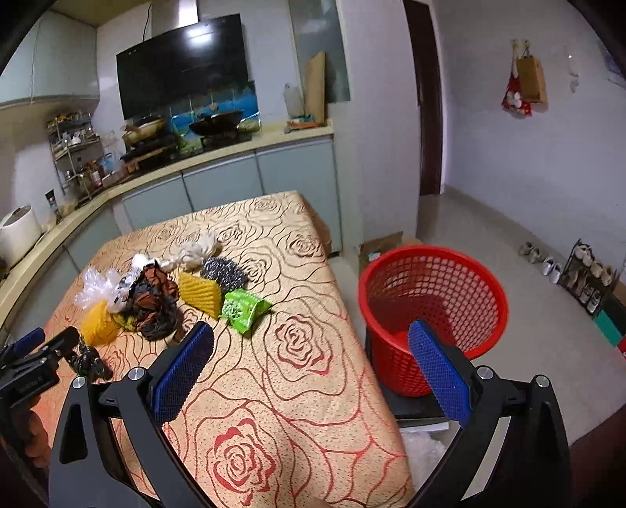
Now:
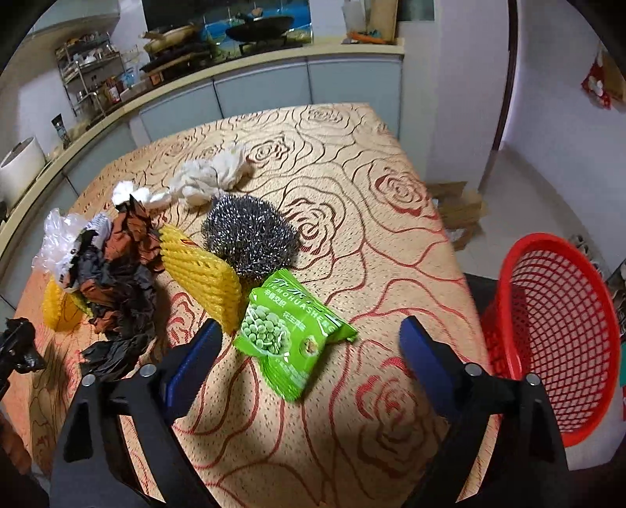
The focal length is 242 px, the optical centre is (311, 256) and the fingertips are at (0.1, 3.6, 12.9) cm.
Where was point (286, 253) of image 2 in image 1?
[241, 281]
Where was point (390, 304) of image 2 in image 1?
[291, 296]
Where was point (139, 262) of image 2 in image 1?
[164, 293]
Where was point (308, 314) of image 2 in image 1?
[249, 298]
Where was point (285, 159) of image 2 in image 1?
[240, 238]
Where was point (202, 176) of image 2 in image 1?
[194, 250]
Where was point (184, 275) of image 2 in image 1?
[192, 294]
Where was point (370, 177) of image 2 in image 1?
[287, 242]
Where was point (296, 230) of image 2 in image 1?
[246, 273]
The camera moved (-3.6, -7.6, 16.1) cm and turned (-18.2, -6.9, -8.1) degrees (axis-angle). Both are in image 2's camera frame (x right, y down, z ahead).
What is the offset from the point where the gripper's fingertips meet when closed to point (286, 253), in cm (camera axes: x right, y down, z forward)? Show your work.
In image 1: (241, 281)
Lens distortion: small
Without the rotation = (241, 281) rotated by (18.2, 6.9, 8.1) degrees = (273, 196)
Disparity in y = 196 - 253 = -57 px
Pixels from centre = 196 - 256 = -60 px
Depth = (focal length * move down - pixels from centre * move ahead) / disparity = (242 * (-7.6) - (-60) * 16.1) / (-57) = (-1839.2 - (-966)) / (-57) = -873.2 / (-57) = 15.3 cm
Right of the camera = (x - centre x) * depth / focal length = (286 - 311) * 15.3 / 242 = -1.6 cm
Down from the camera = (y - centre y) * depth / focal length = (253 - 256) * 15.3 / 242 = -0.2 cm
Offset = (right, down, depth) - fingertips = (-1.6, -0.2, 15.3) - (0.1, 3.6, 12.9) = (-1.7, -3.8, 2.4) cm
Is that point where the fingertips would close? no
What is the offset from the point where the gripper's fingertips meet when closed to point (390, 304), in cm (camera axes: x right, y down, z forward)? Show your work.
In image 1: (291, 296)
Lens distortion: small
Without the rotation = (291, 296) rotated by (18.2, 6.9, 8.1) degrees = (320, 217)
Disparity in y = 217 - 304 = -87 px
Pixels from centre = 217 - 256 = -39 px
Depth = (focal length * move down - pixels from centre * move ahead) / disparity = (242 * (-7.6) - (-39) * 16.1) / (-87) = (-1839.2 - (-627.9)) / (-87) = -1211.3 / (-87) = 13.9 cm
Right of the camera: about 4.8 cm
Down from the camera: about 2.9 cm
Offset = (right, down, depth) - fingertips = (4.8, 2.9, 13.9) - (0.1, 3.6, 12.9) = (4.7, -0.7, 1.0) cm
Is that point where the fingertips would close? maybe
